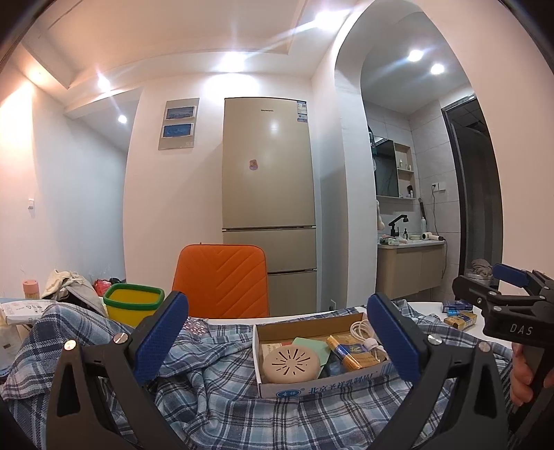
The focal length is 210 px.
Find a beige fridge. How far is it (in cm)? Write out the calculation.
Location: (268, 174)
Opposite edges: (222, 207), (314, 205)
Size in the image = sqrt((314 - 222)**2 + (207 - 205)**2) = 92 px
True size ~ 50.8 cm
Depth = focal length * true size / size in the image = 210 * 50.8 / 92 = 116.0 cm
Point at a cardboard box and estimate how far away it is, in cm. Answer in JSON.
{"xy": [316, 329], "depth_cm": 40.2}
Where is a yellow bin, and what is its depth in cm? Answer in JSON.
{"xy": [130, 303], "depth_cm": 32.6}
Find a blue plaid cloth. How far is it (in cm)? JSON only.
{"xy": [204, 391], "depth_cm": 20.3}
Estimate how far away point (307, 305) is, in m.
1.190
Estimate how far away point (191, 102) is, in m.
1.532
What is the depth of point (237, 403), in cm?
19.6
